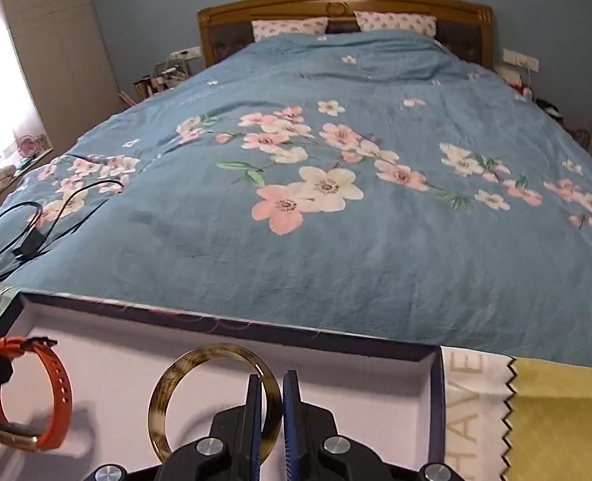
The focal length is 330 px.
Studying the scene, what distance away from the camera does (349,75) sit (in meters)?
1.036

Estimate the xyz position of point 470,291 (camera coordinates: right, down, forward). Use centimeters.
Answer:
(17.2, 4.2, 28.5)

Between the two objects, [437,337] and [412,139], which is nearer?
[437,337]

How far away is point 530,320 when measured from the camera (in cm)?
25.9

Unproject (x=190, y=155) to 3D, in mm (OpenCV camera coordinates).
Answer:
(-164, -142, 494)

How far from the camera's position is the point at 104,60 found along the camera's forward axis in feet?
6.813

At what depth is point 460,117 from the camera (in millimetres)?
747

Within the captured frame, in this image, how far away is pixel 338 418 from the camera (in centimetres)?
13.7

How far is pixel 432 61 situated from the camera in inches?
48.82

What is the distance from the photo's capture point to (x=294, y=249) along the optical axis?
1.111 ft

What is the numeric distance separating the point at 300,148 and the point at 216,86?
790 mm

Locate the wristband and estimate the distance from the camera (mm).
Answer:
[55, 392], 116 mm

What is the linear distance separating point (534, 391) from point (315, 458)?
13.8cm

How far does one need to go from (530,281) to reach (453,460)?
262 mm

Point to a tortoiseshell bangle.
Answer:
(182,366)

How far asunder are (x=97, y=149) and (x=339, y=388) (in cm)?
101.6

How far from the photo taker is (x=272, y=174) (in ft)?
1.408

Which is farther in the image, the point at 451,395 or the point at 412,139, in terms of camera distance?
the point at 412,139

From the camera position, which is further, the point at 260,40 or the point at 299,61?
the point at 260,40
